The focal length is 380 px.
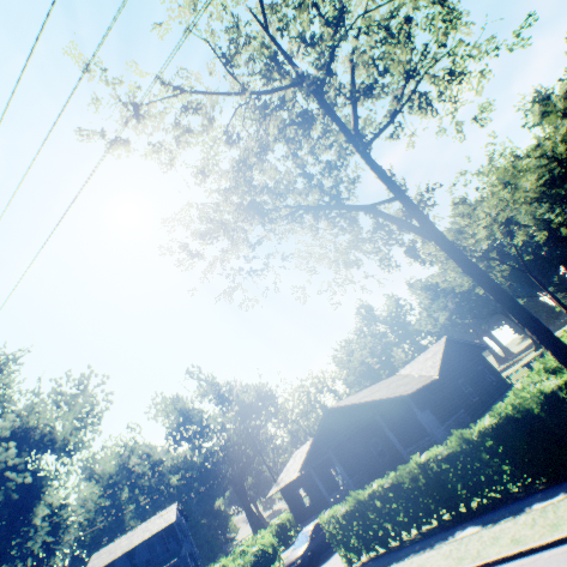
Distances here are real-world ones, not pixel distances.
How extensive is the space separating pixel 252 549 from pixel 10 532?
1489 centimetres

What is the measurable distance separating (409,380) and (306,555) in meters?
13.2

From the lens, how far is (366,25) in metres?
14.6

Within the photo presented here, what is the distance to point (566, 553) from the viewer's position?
8348mm

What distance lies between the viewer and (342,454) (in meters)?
32.8

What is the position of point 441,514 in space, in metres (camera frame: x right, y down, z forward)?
(5.55, 8.25, 14.38)

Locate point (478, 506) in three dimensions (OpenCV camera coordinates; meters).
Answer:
(6.72, 7.77, 14.20)

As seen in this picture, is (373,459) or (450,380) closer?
(450,380)

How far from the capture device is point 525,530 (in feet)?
33.0

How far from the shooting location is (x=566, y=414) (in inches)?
462

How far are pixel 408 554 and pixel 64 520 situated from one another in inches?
2533

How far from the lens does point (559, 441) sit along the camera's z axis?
11.9 metres

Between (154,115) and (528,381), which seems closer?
(528,381)

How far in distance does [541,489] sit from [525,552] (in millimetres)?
3361

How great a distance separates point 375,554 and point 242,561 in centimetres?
1271

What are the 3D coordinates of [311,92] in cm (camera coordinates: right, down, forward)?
(96, -729, 1478)

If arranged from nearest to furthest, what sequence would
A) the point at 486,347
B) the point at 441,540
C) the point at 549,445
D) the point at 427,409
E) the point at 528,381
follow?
the point at 549,445
the point at 441,540
the point at 528,381
the point at 427,409
the point at 486,347

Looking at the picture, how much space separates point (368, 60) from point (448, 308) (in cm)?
7507

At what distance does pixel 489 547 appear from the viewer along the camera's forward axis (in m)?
10.4

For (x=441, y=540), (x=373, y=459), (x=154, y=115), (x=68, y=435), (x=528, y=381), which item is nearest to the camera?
(x=441, y=540)

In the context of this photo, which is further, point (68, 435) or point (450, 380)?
point (450, 380)

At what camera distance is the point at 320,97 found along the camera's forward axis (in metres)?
16.0

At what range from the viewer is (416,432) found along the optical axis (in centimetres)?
2869
